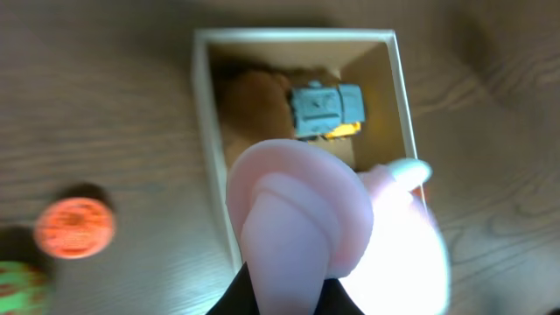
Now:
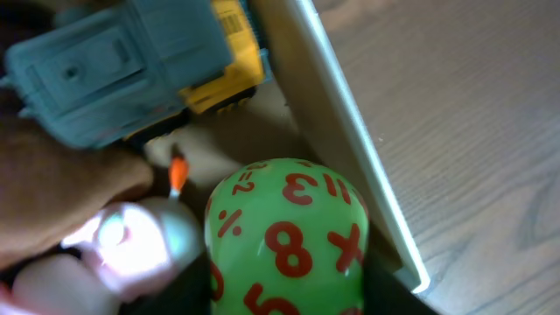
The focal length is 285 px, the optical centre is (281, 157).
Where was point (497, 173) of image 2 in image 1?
[438, 218]
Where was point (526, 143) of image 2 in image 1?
[452, 205]
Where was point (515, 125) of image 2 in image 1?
[448, 195]
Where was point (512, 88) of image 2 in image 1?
[448, 175]
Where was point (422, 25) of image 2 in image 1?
[414, 132]
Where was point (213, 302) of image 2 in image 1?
on the gripper
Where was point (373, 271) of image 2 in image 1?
on the gripper
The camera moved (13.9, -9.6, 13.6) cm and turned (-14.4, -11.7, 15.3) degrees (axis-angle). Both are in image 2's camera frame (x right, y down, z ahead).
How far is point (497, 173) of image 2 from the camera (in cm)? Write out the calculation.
Same point in image 1: (438, 218)
Lens distortion: small
With the camera's turn undone = (438, 218) rotated by (14.4, 11.7, -15.3) degrees = (526, 91)
Parallax in y = 91 − 173 = -82 px
Pixels from centre = 91 − 157 = -66 px
Depth = (focal length × move down − pixels from centre × move ahead) ÷ parallax = (285 × (-9.6) − (-66) × 13.6) ÷ (-82) = (-2736 − (-897.6)) ÷ (-82) = -1838.4 ÷ (-82) = 22.4 cm
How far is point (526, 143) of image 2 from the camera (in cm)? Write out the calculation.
Same point in image 1: (452, 205)
Lens distortion: small
With the camera's turn undone = (452, 205) rotated by (14.4, 11.7, -15.3) degrees = (544, 71)
Parallax in y = 71 − 143 = -72 px
Pixels from centre = 71 − 157 = -86 px
Depth = (focal length × move down − pixels from centre × move ahead) ÷ parallax = (285 × (-9.6) − (-86) × 13.6) ÷ (-72) = (-2736 − (-1169.6)) ÷ (-72) = -1566.4 ÷ (-72) = 21.8 cm
